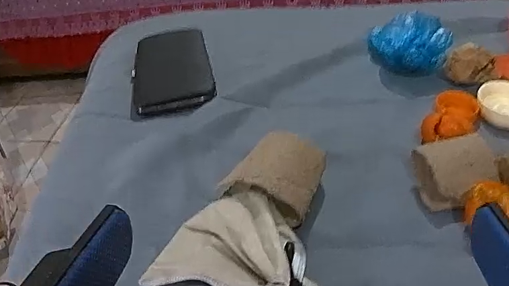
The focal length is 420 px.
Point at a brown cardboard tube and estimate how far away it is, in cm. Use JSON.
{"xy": [279, 170], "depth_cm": 25.2}
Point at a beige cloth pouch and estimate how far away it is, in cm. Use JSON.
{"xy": [232, 257], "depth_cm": 21.3}
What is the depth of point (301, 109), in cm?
36.9
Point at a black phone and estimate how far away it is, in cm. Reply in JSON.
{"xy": [172, 72], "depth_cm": 40.3}
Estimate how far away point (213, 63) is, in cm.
44.5
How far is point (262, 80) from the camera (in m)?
0.388
